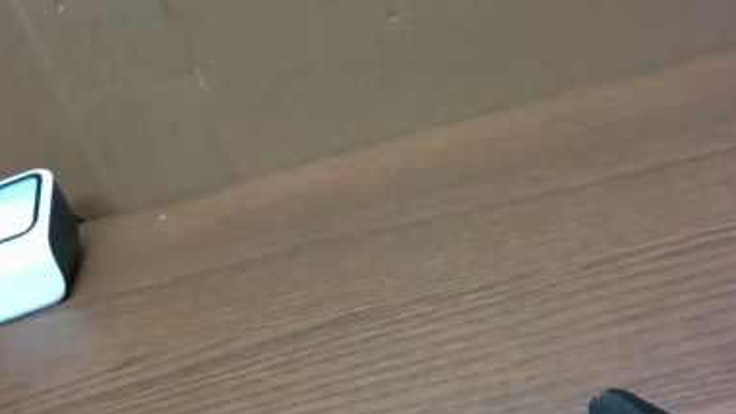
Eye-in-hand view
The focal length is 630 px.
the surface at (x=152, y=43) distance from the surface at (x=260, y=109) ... 12.3 cm
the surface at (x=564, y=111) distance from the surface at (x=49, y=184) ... 47.6 cm
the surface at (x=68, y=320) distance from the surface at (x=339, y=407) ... 28.1 cm
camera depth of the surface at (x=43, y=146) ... 63.2 cm
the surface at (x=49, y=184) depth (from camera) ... 55.3 cm
